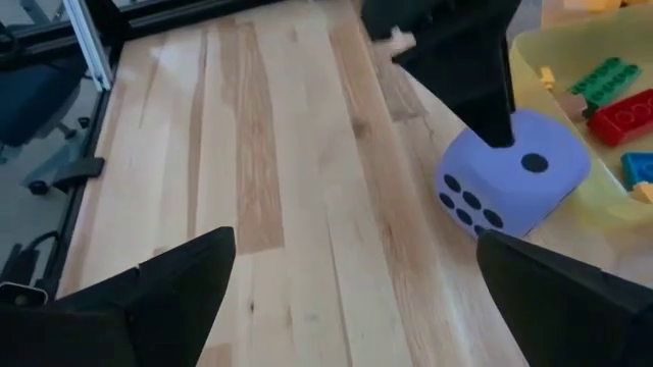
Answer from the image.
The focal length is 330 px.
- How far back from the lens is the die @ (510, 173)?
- 22.2 centimeters
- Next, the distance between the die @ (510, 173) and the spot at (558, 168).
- 3.1 centimeters
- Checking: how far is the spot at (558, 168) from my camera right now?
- 21.8 centimeters
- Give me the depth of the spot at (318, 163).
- 34.9 centimeters
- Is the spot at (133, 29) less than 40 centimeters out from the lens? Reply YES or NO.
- NO
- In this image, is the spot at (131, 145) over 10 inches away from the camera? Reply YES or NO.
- YES
